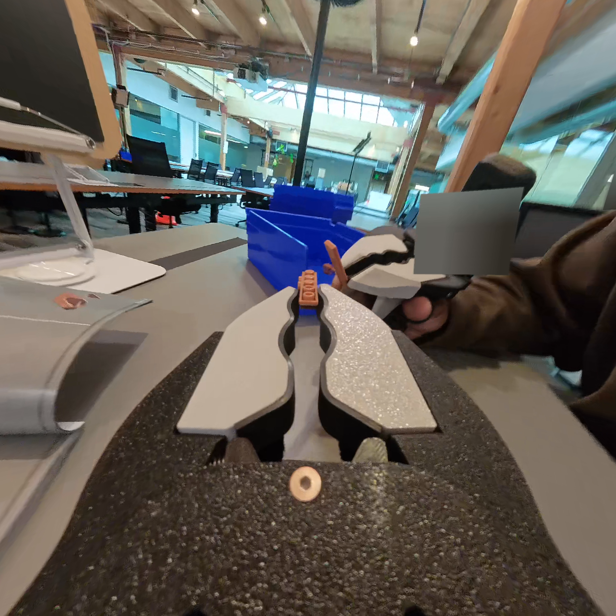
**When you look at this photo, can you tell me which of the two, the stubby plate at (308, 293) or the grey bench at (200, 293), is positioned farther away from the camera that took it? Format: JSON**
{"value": "grey bench"}

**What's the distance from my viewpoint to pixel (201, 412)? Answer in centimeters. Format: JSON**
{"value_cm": 6.7}

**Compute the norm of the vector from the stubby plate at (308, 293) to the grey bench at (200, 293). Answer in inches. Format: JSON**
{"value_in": 11.7}

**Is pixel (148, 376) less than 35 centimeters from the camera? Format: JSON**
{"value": true}

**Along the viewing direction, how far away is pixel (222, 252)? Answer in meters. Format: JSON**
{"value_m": 0.568}

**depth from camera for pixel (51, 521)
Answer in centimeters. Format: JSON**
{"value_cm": 12.7}

